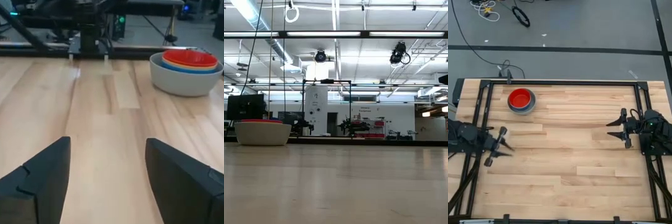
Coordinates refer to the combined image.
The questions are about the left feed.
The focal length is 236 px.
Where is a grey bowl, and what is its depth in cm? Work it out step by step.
Location: (187, 78)
Endpoints: (150, 71), (216, 81)
Size in the image = sqrt((216 - 150)^2 + (81 - 71)^2) = 67 px
Physical size ≈ 13.7 cm
Distance from the camera = focal length * physical size / size in the image = 236 * 13.7 / 67 = 48.3 cm
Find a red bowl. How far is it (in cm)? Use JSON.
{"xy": [190, 57], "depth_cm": 54.0}
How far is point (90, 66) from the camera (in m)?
0.669
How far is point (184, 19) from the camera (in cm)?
538.9
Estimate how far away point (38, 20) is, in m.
1.061
